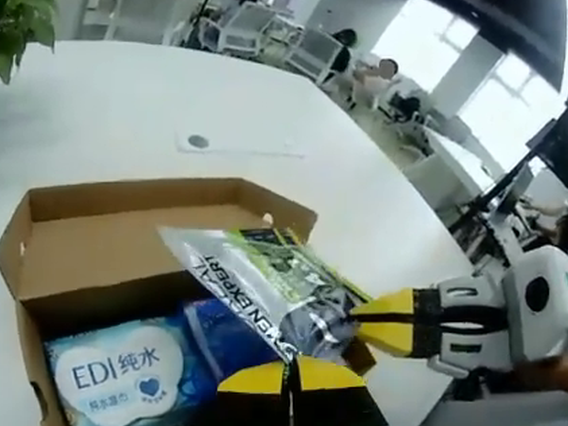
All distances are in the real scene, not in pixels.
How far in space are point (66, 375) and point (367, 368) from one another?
0.274m

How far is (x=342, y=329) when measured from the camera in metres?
0.170

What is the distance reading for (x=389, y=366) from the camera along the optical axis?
362 millimetres

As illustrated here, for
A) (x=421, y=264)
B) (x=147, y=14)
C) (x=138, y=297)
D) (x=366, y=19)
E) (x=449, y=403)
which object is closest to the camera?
(x=138, y=297)

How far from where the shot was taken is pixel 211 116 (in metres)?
0.596

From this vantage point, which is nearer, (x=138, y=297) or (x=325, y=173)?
(x=138, y=297)

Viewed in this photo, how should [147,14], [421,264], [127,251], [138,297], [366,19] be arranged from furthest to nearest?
1. [366,19]
2. [147,14]
3. [421,264]
4. [127,251]
5. [138,297]

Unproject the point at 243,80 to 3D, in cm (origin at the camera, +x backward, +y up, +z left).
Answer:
(-83.6, 42.3, 12.7)

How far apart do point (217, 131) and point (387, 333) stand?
50.9 cm

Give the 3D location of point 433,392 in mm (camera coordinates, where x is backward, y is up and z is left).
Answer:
(-357, -292, -251)

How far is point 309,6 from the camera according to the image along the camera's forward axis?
5.128m

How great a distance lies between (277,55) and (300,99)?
3290mm

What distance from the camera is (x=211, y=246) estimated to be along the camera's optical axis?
167 mm

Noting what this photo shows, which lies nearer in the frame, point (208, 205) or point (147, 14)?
point (208, 205)

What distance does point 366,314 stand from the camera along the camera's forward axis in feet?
0.598

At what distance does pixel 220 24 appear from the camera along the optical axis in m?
2.270

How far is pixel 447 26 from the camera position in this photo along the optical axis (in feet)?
12.503

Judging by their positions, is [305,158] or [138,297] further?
[305,158]

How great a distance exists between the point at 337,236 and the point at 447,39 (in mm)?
5471

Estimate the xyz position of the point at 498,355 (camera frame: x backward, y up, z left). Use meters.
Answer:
(-0.140, -0.096, -0.151)

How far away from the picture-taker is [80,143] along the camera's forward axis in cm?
37.2

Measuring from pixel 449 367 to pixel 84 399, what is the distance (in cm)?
26.5

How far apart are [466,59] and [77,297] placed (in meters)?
5.597
